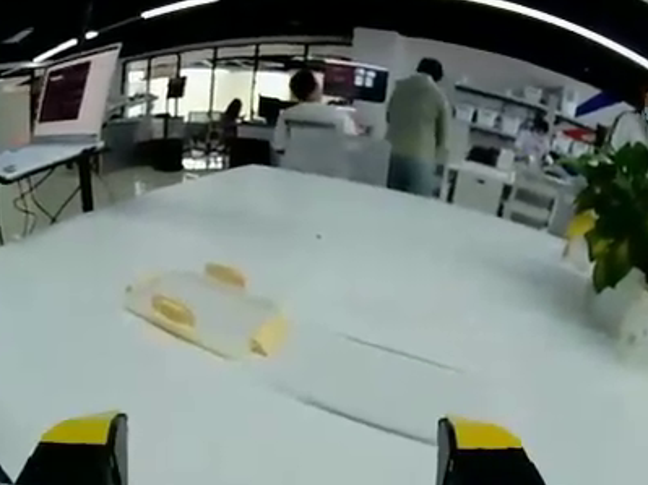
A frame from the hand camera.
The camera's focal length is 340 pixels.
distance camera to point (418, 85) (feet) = 7.8
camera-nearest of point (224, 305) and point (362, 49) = point (224, 305)
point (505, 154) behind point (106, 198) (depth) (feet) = 4.8
